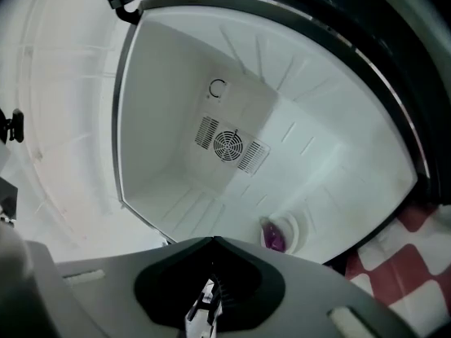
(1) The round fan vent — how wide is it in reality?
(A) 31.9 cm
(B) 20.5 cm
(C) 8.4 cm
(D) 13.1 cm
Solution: C
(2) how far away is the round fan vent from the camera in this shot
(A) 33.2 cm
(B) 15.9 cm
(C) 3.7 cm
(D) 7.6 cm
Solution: A
